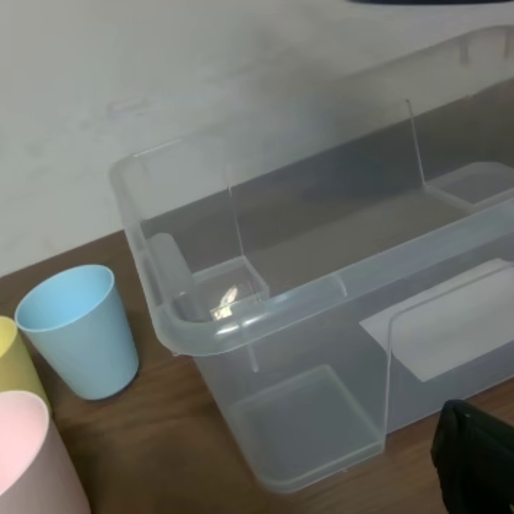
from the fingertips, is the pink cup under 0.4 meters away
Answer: Yes
